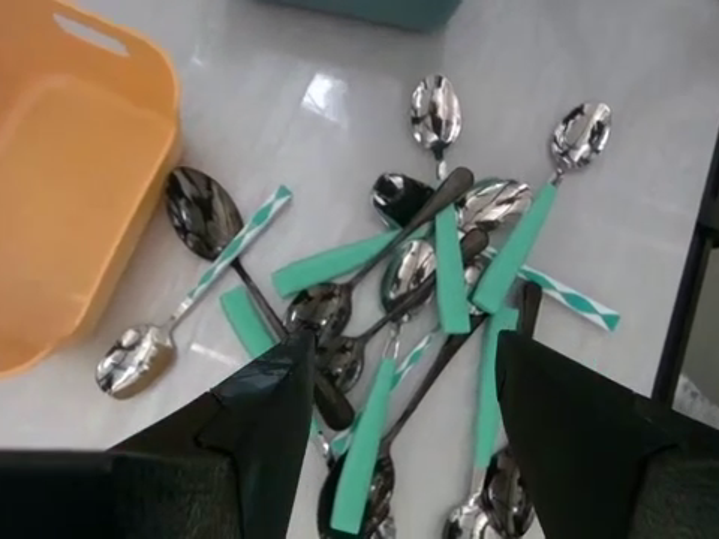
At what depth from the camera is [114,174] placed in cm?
33.6

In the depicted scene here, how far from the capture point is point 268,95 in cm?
36.3

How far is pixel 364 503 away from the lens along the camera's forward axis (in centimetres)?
30.0

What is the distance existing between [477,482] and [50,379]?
29.0cm

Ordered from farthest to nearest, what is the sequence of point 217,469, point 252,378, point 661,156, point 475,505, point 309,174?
point 661,156
point 309,174
point 475,505
point 252,378
point 217,469

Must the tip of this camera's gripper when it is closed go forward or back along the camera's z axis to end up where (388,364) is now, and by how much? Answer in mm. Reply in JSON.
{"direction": "forward", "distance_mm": 217}

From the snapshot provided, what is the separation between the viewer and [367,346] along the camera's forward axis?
1.112ft

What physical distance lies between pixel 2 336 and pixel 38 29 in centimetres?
19.3

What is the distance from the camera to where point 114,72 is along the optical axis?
1.037 ft

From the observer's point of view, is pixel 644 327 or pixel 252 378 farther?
pixel 644 327

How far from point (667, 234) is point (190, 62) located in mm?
390

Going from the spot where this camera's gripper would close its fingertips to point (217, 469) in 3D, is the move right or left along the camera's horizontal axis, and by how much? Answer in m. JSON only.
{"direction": "left", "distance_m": 0.025}

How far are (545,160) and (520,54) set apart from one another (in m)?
0.092

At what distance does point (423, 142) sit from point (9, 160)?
290 mm

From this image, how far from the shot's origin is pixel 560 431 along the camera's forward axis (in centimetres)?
7.8

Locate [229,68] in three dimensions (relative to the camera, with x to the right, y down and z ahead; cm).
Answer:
(-9.7, -15.1, 36.3)

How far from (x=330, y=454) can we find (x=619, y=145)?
326 mm

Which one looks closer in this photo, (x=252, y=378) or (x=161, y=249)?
(x=252, y=378)

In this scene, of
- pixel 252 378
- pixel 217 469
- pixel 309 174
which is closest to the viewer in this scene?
pixel 217 469

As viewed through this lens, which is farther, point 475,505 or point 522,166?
point 522,166

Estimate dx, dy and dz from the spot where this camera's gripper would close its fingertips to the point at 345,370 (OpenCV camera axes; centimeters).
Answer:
(-1.9, 4.8, 21.7)

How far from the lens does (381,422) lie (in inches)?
12.47

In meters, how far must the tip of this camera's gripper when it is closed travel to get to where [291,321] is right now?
0.225

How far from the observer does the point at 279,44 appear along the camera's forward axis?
1.216 ft

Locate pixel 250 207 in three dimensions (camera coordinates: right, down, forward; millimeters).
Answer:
(-78, -44, 347)

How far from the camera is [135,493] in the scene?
0.124ft

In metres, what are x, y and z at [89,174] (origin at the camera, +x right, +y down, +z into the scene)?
(-0.188, -0.066, 0.334)
